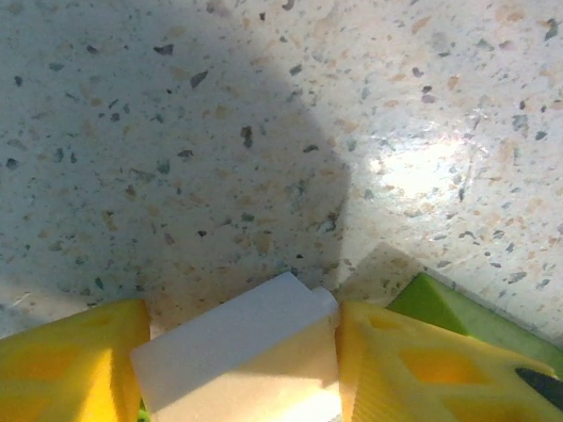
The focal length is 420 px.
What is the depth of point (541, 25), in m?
0.075
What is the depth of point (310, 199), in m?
0.086
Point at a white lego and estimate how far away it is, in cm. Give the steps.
Position in the image: (234, 353)
Edge pixels: (132, 354), (334, 349)
Span in pixels = sqrt((334 - 132)^2 + (354 - 349)^2) = 202 px
True span: about 4.2 cm
Distance = focal length * true span / span in pixels = 420 * 4.2 / 202 = 8.7 cm
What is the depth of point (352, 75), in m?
0.076
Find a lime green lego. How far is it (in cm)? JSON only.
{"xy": [473, 315], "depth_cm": 9.2}
